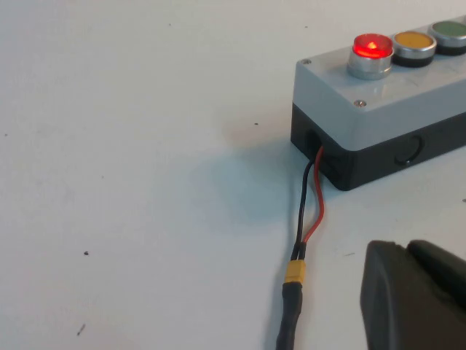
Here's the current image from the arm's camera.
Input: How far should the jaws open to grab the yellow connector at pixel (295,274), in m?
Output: 0.010 m
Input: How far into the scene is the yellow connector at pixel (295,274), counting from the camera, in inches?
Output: 9.7 in
